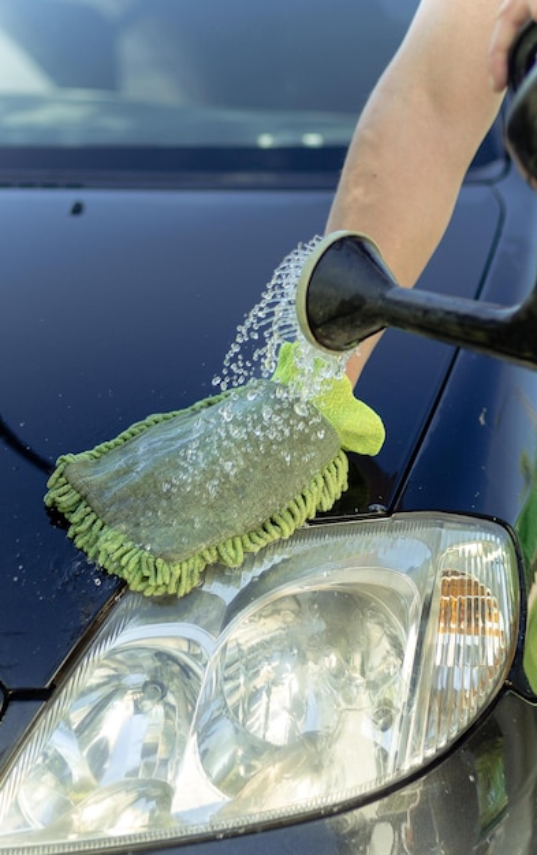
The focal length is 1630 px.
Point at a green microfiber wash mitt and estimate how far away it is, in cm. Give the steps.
Location: (212, 480)
Endpoints: (73, 537), (373, 414)
Apparent size = sqrt((373 - 73)^2 + (537 - 414)^2) = 324 px
Actual size: about 24.0 cm
Depth = focal length * actual size / apparent size = 1630 * 24.0 / 324 = 120.7 cm
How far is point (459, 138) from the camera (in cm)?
140.2
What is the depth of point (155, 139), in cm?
172.7
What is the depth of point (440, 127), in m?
1.388
